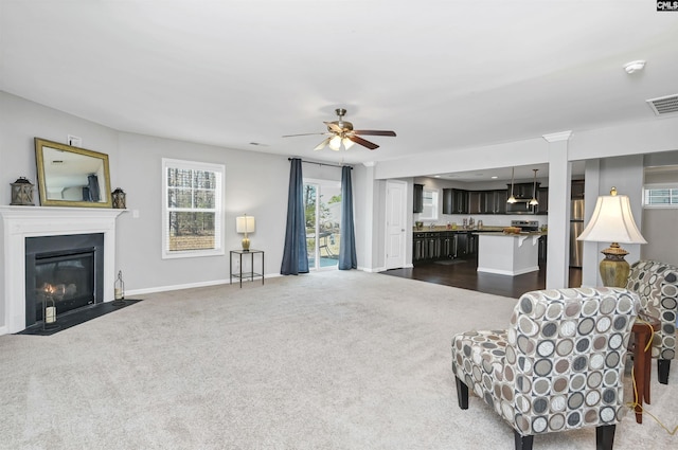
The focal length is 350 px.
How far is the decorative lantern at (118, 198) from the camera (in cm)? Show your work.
Edge pixels: (118, 187), (118, 208)
Actual span ≈ 30.9 cm
Apparent span = 208 - 187 = 21 px
Depth = focal length * actual span / apparent span = 350 * 30.9 / 21 = 515.0 cm
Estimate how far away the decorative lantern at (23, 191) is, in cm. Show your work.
Edge pixels: (22, 176), (22, 205)
Actual span ≈ 30.7 cm
Apparent span = 205 - 176 = 29 px
Depth = focal length * actual span / apparent span = 350 * 30.7 / 29 = 370.5 cm
